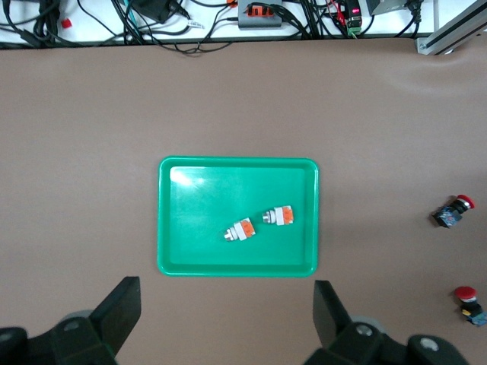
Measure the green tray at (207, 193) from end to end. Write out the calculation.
Physical size ≈ 33.6 cm
Edges: (159, 215), (318, 217)
Size in pixels = sqrt((318 - 159)^2 + (217 - 215)^2) = 159 px
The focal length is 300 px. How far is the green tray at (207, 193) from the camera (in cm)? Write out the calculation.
Distance from the camera = focal length * physical size / size in pixels = 300 * 33.6 / 159 = 63.4 cm
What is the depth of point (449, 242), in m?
0.658
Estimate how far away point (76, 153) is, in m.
0.632
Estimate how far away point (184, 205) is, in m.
0.641
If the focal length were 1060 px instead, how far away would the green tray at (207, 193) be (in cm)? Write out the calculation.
Distance from the camera = focal length * physical size / size in pixels = 1060 * 33.6 / 159 = 224.0 cm
